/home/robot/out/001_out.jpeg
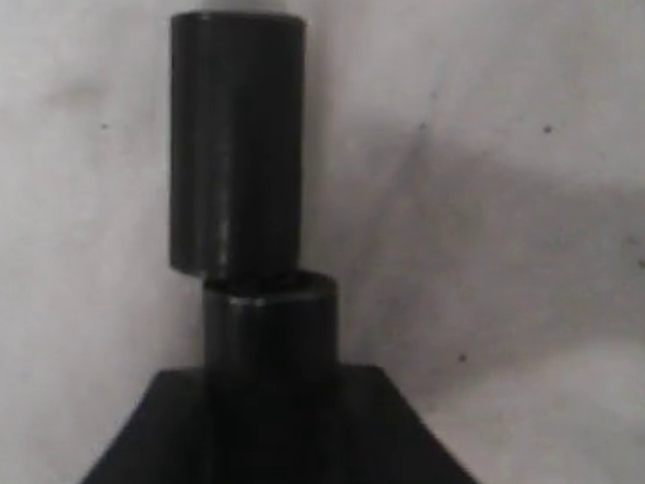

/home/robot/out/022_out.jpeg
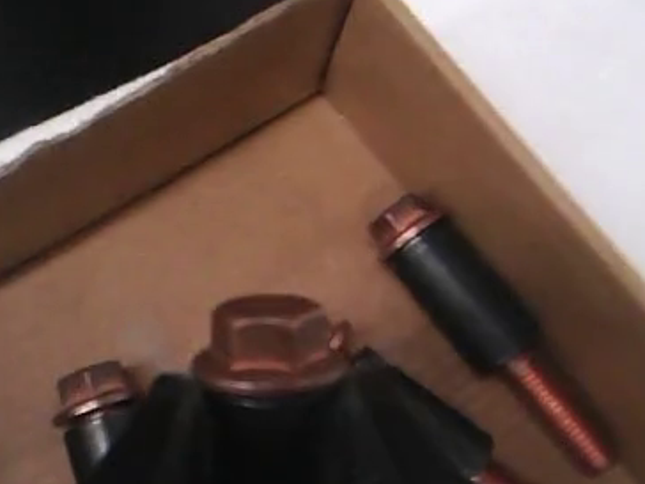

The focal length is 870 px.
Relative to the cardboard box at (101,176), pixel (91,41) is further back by 2.7 centimetres.
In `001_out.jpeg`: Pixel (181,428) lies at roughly 9.7 centimetres from the camera.
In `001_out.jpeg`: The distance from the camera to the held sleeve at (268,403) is 10.9 centimetres.
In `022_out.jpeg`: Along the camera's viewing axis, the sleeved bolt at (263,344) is 10.2 centimetres out.
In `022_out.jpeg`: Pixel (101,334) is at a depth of 18.1 centimetres.
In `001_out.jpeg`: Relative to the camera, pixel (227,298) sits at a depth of 10.9 centimetres.
